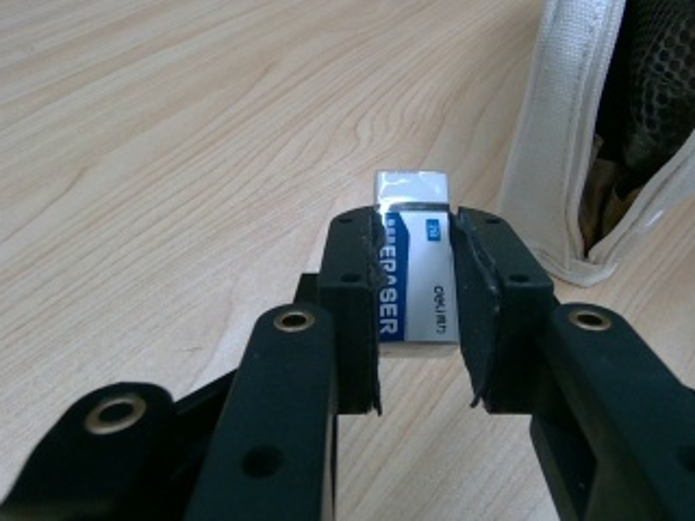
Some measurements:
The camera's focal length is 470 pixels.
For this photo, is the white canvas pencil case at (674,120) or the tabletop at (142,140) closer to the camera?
the white canvas pencil case
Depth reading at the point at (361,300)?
approximately 79 millimetres
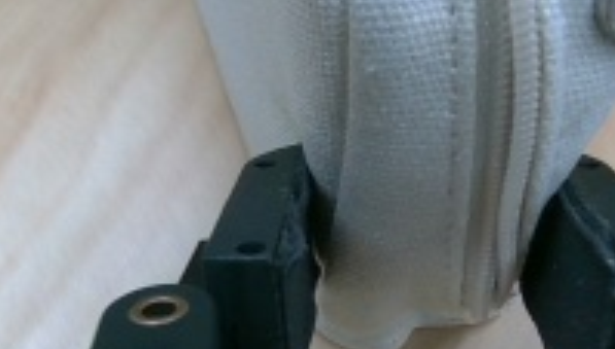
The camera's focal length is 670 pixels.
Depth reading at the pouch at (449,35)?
approximately 72 millimetres
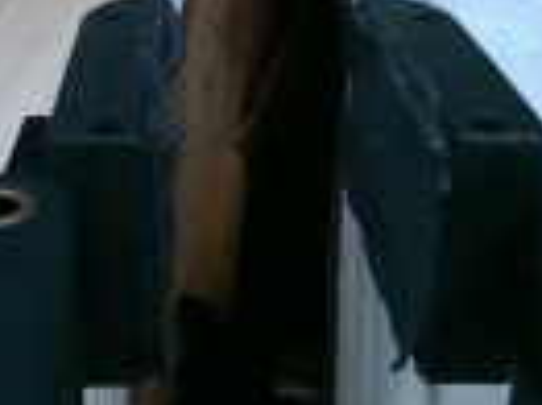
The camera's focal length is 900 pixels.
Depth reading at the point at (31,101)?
approximately 248 millimetres
